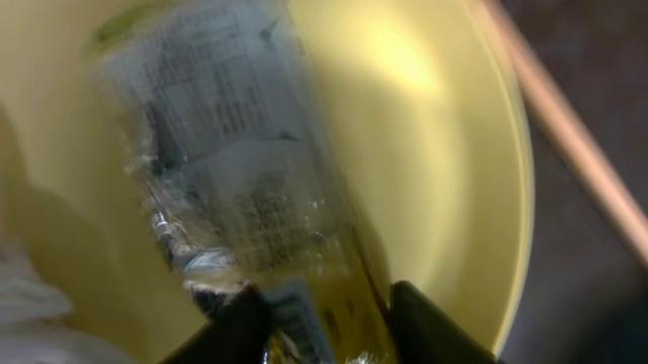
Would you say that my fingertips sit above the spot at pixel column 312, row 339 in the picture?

yes

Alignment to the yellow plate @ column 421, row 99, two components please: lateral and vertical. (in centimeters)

3 cm to the right, then 5 cm up

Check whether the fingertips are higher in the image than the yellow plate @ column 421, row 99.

no

